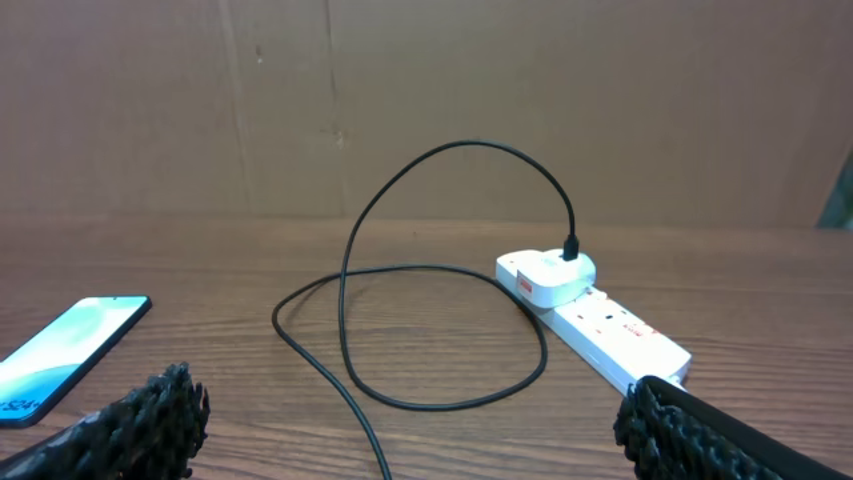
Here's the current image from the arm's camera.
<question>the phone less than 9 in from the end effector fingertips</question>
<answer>No.</answer>
